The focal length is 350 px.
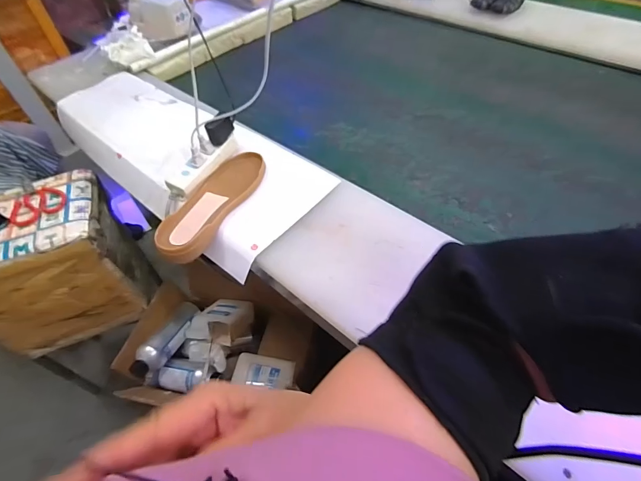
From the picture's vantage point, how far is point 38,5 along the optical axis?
1.90 metres

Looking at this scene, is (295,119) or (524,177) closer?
(524,177)

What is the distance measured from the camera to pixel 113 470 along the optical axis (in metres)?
0.17

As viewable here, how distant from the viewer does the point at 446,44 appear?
1.23m

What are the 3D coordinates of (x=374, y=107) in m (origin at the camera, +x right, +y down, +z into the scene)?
(0.141, -0.350, 0.924)

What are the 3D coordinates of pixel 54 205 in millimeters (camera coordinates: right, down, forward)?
(-612, -80, 808)

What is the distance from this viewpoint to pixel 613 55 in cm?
98.8

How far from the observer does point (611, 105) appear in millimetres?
970

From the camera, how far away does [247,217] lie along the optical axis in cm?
62.6

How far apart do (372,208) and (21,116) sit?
237.6 centimetres

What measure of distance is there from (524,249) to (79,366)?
1572 mm

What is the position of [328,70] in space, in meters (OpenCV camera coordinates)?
(0.028, -0.587, 1.209)

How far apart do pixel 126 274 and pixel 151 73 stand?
582mm

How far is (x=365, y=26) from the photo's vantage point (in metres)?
1.33

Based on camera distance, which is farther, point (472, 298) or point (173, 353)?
point (173, 353)

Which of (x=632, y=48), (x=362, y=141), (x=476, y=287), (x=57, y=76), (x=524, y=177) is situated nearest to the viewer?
(x=476, y=287)

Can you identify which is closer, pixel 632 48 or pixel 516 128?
pixel 516 128

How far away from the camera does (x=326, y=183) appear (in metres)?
0.68

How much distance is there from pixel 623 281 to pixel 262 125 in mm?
818

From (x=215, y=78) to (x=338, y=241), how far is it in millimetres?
787

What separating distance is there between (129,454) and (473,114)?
1002 millimetres

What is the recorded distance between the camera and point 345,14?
136.0cm

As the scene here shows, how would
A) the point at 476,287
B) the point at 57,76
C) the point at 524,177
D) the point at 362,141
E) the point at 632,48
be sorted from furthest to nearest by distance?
the point at 57,76 > the point at 632,48 > the point at 362,141 > the point at 524,177 > the point at 476,287
